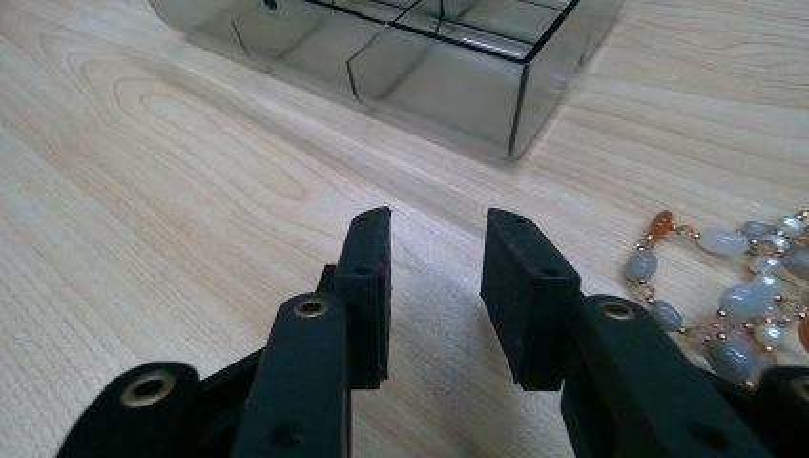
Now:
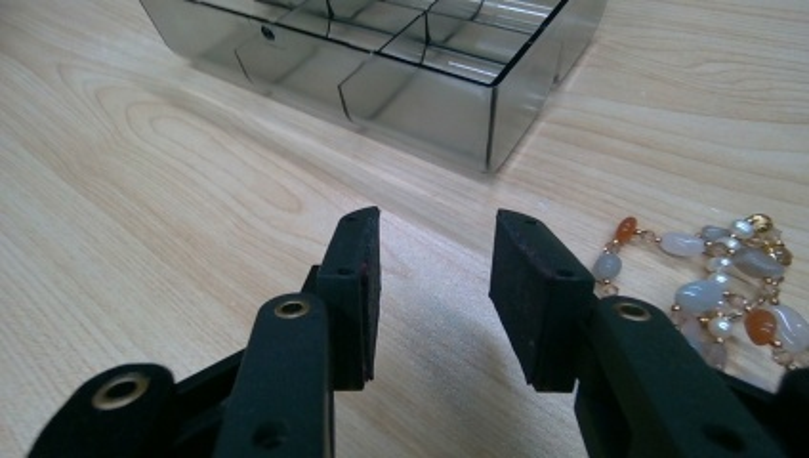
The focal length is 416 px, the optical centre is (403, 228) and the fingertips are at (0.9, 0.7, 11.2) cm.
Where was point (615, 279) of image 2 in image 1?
[650, 279]
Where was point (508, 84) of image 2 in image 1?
[539, 61]
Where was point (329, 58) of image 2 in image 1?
[337, 30]
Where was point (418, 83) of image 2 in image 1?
[434, 59]
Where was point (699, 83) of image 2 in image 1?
[733, 66]
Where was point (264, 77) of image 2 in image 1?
[264, 52]
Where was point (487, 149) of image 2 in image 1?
[511, 134]
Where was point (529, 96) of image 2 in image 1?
[554, 77]
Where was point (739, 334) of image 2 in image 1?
[789, 342]
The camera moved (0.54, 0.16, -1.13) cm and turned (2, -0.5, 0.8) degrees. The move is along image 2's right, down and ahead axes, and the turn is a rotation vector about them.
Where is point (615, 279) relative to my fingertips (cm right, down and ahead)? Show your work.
In image 1: (650, 279)
Lens distortion: small
With the camera's turn undone = (650, 279) rotated by (-2, 0.5, -0.8) degrees = (657, 291)
Parallax in x = 657 − 615 = 42 px
Pixels from centre = 657 − 403 = 254 px
Depth = (focal length × move right − pixels from centre × move ahead) ÷ parallax = (416 × 0.54 − 254 × (-1.13)) ÷ 42 = (224.64 − (-287.02)) ÷ 42 = 511.66 ÷ 42 = 12.2 cm
Right of the camera = (x − centre x) × depth ÷ focal length = (615 − 403) × 12.2 ÷ 416 = 6.2 cm
Down from the camera = (y − centre y) × depth ÷ focal length = (279 − 228) × 12.2 ÷ 416 = 1.5 cm
From the fingertips = (right, down, depth) − fingertips = (6.2, 1.5, 12.2) − (0.9, 0.7, 11.2) = (5.3, 0.8, 1.0) cm
If I closed now, would that point be between the fingertips? no
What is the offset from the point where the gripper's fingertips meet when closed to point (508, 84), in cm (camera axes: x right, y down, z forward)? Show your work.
In image 1: (539, 61)
Lens distortion: small
With the camera's turn undone = (539, 61) rotated by (-2, 0.5, -0.8) degrees = (539, 75)
Parallax in x = 539 − 508 = 31 px
Pixels from centre = 539 − 403 = 136 px
Depth = (focal length × move right − pixels from centre × move ahead) ÷ parallax = (416 × 0.54 − 136 × (-1.13)) ÷ 31 = (224.64 − (-153.68)) ÷ 31 = 378.32 ÷ 31 = 12.2 cm
Right of the camera = (x − centre x) × depth ÷ focal length = (508 − 403) × 12.2 ÷ 416 = 3.1 cm
Down from the camera = (y − centre y) × depth ÷ focal length = (84 − 228) × 12.2 ÷ 416 = -4.2 cm
From the fingertips = (right, down, depth) − fingertips = (3.1, -4.2, 12.2) − (0.9, 0.7, 11.2) = (2.2, -4.9, 1.0) cm
If I closed now, would that point be between the fingertips? no
